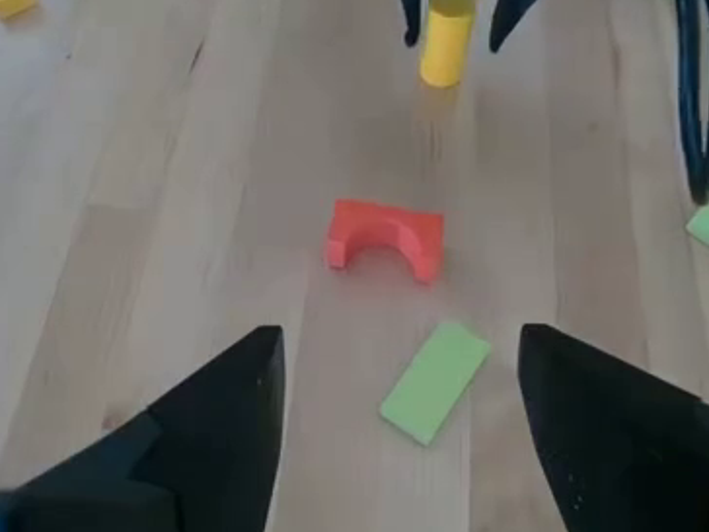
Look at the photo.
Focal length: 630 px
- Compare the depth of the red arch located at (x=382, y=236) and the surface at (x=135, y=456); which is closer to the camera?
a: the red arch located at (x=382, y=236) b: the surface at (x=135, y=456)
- b: the surface at (x=135, y=456)
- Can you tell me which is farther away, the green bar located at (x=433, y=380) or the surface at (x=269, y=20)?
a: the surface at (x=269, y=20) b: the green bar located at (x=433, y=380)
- a: the surface at (x=269, y=20)
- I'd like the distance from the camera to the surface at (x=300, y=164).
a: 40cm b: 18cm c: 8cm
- a: 40cm
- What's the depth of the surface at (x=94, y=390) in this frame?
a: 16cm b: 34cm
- b: 34cm
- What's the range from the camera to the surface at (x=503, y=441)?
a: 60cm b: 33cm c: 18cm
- b: 33cm
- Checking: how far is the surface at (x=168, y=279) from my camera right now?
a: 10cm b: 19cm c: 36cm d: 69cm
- c: 36cm
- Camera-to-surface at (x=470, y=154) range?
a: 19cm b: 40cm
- b: 40cm
